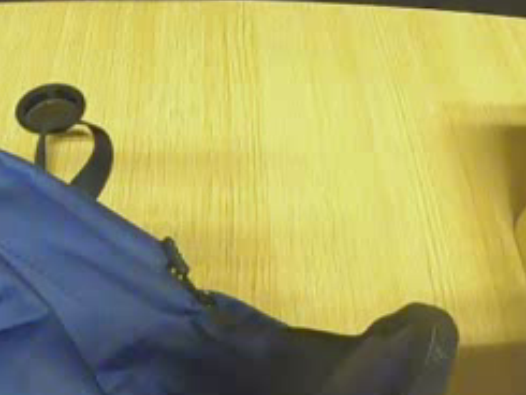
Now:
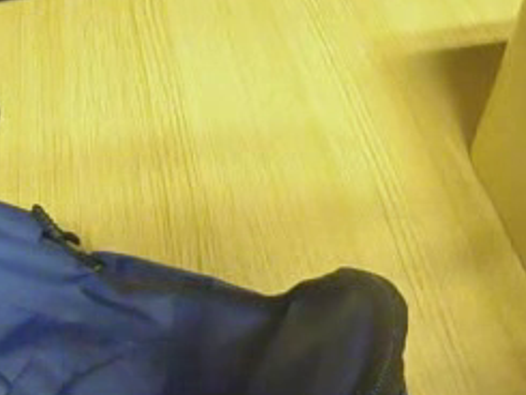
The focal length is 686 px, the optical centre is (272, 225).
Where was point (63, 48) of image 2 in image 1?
[154, 55]
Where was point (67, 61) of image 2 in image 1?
[156, 69]
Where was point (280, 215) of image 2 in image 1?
[333, 252]
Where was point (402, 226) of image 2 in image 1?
[441, 281]
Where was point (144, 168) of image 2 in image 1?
[215, 186]
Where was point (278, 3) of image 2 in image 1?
[363, 51]
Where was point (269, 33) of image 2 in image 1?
[351, 79]
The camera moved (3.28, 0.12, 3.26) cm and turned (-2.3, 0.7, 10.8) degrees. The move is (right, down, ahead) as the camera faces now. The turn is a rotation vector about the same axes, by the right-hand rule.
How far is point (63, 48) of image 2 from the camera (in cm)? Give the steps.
In image 1: (154, 55)
Lens distortion: too large to triangulate
Depth by eye ≈ 52.8 cm
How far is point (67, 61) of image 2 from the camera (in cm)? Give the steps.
In image 1: (156, 69)
Lens distortion: too large to triangulate
Depth by eye ≈ 52.0 cm
